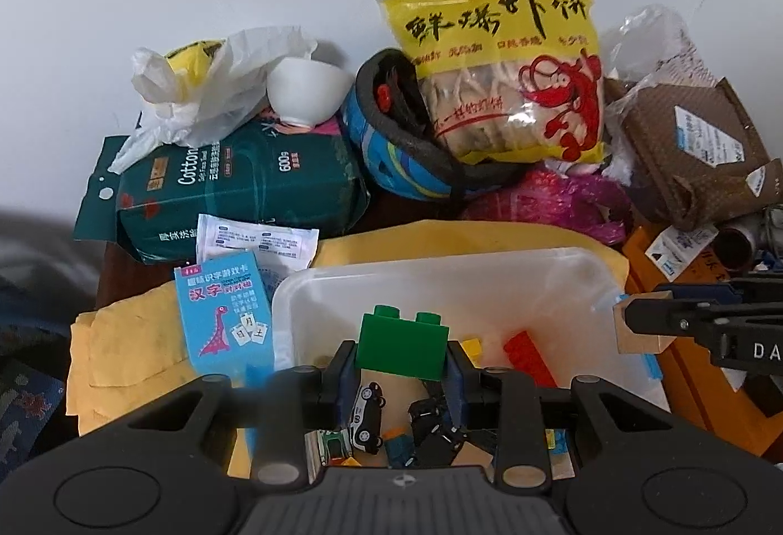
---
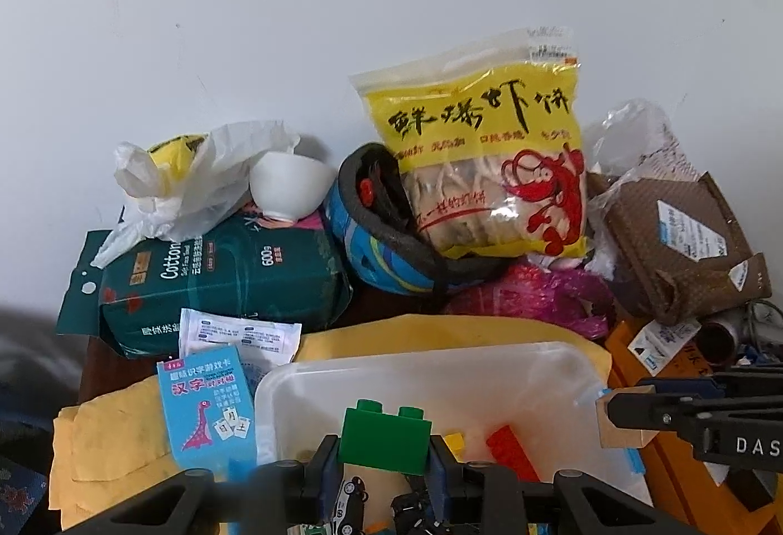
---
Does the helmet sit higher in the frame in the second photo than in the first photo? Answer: no
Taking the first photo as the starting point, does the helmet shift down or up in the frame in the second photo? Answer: down
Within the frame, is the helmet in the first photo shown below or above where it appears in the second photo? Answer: above
